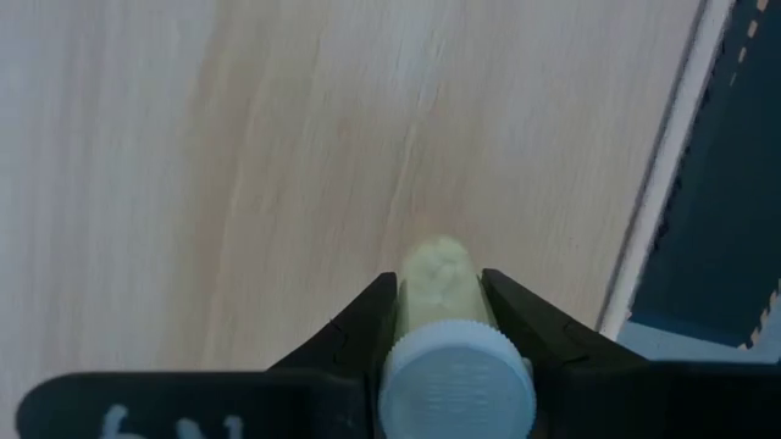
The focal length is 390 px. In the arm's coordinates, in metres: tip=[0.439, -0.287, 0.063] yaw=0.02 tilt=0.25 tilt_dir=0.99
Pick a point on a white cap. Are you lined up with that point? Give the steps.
White cap: at (458, 378)
Spot straight below the gripper: (420, 270)
Gap right in the picture ≈ -0.009 m (measured in the arm's xy plane; from this camera angle, the point appears right of the landing spot)
Gap up in the picture ≈ 0.003 m
Picture right, in the arm's axes = (cos(yaw), sin(yaw)) = (cos(0.02), sin(0.02)) = (1.000, 0.020)
Picture up, in the arm's axes = (-sin(yaw), cos(yaw)) = (-0.020, 1.000)
Move = gap right · picture right + gap up · picture up = -0.009 · (1.000, 0.020) + 0.003 · (-0.020, 1.000) = (-0.009, 0.003) m
Goal = tip + move = (0.439, -0.287) + (-0.009, 0.003) = (0.430, -0.284) m
Length of the move = √((-0.009)² + 0.003²) = 0.009 m
Lined up (within 0.02 m)? 0.009 < 0.02, so yes
